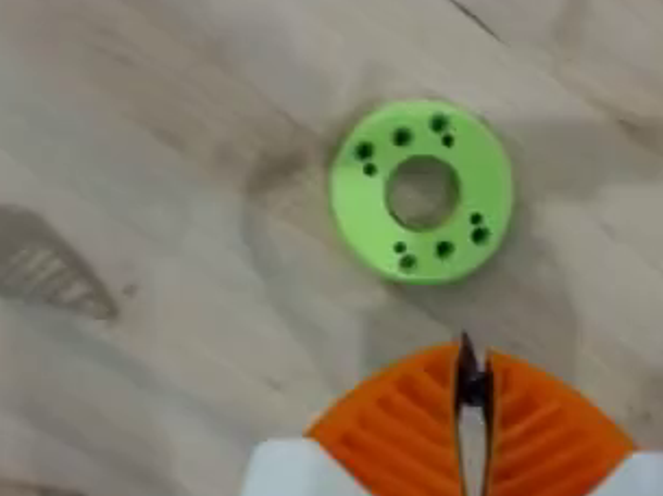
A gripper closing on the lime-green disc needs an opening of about 9 centimeters.
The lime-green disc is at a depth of 41 centimeters.
